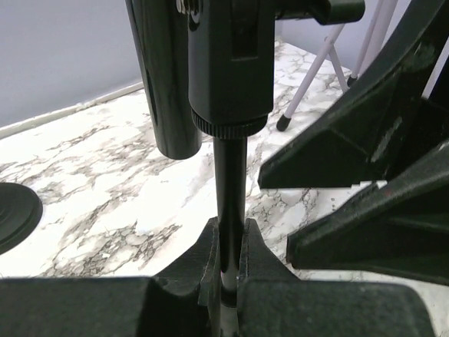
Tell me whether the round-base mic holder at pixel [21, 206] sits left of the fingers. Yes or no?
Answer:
yes
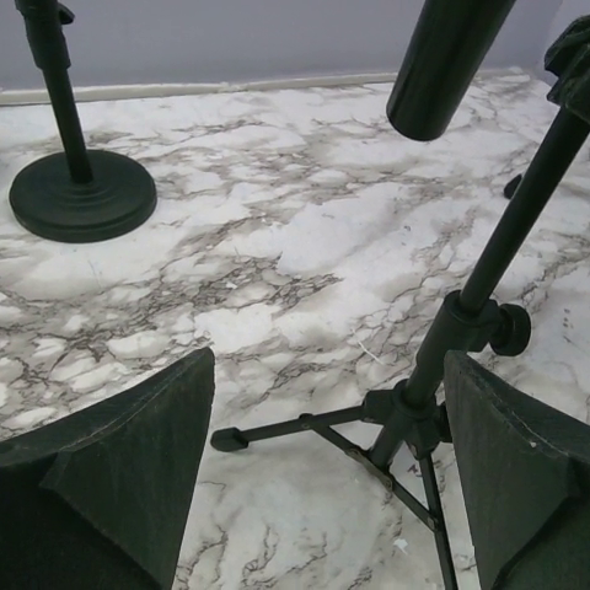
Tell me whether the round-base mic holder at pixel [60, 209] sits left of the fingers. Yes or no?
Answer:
yes
